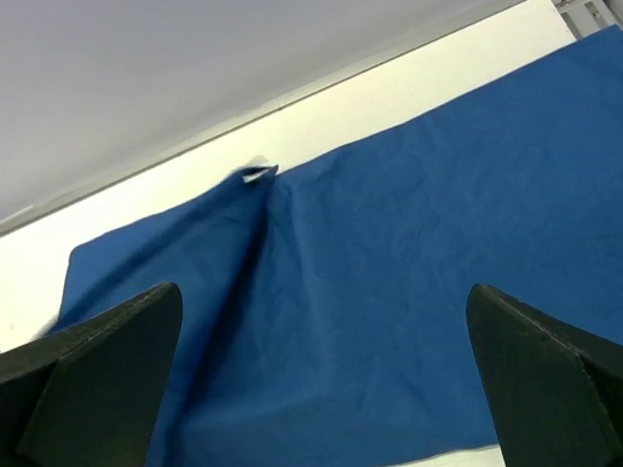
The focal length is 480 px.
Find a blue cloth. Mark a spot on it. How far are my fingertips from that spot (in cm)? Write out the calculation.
Where the fingertips would meet: pixel (314, 286), depth ≈ 14.9 cm
Blue cloth: pixel (557, 185), depth ≈ 48.6 cm
Ahead = object depth - fingertip depth = 48.6 - 14.9 = 33.7 cm
Right of the fingertips ≈ 24.2 cm
Down from the fingertips ≈ -6.0 cm
Distance = sqrt(ahead^2 + right^2 + down^2) = sqrt(33.7^2 + 24.2^2 + (-6.0)^2) = 41.9 cm
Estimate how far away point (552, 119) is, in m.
0.520
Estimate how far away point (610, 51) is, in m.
0.527
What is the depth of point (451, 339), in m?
0.466
